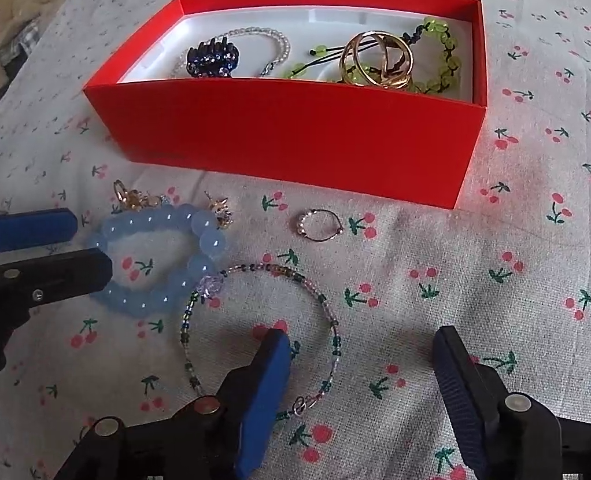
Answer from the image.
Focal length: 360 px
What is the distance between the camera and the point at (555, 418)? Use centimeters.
About 5.6 centimeters from the camera.
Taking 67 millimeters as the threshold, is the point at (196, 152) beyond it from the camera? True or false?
true
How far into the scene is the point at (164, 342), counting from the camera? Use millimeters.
It's about 130 millimeters away.
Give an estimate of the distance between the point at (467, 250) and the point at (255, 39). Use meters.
Roughly 0.147 meters in a straight line.
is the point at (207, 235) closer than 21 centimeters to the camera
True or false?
true
